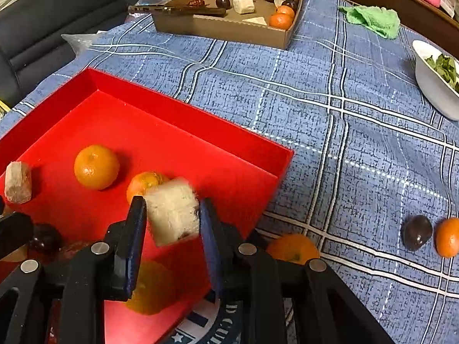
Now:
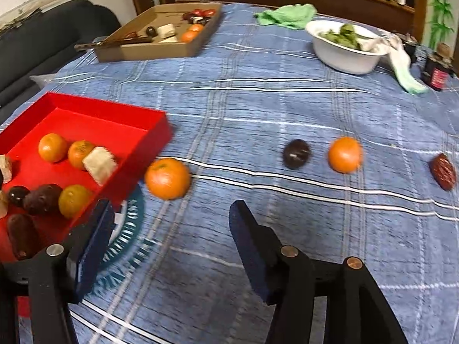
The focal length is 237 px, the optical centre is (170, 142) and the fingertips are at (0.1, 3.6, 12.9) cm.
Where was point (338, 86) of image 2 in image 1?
[447, 140]
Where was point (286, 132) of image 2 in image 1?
[405, 194]
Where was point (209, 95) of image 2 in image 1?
[328, 121]
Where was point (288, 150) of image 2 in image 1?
[414, 228]
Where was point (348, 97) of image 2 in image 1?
[454, 157]
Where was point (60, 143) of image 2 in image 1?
[108, 163]
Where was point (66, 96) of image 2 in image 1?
[114, 79]
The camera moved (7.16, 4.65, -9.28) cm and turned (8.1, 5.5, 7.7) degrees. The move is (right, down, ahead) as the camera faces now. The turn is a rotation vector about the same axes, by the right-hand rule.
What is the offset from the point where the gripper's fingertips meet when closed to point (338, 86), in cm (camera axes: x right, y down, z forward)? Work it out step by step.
Match in image 1: (447, 140)
Lens distortion: too large to triangulate
Depth by eye ≈ 23.1 cm
Right of the camera ≈ 20.6 cm
Down from the camera ≈ -6.8 cm
Offset = (right, down, depth) − fingertips = (20.6, -6.8, 23.1) − (0.1, 3.6, 12.9) = (20.5, -10.4, 10.2) cm
Between the fingers? no
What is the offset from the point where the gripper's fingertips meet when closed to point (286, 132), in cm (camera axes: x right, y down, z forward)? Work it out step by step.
Match in image 1: (405, 194)
Lens distortion: too large to triangulate
Depth by eye ≈ 22.5 cm
Right of the camera ≈ 12.1 cm
Down from the camera ≈ -1.0 cm
Offset = (right, down, depth) − fingertips = (12.1, -1.0, 22.5) − (0.1, 3.6, 12.9) = (12.0, -4.6, 9.6) cm
Between the fingers? no
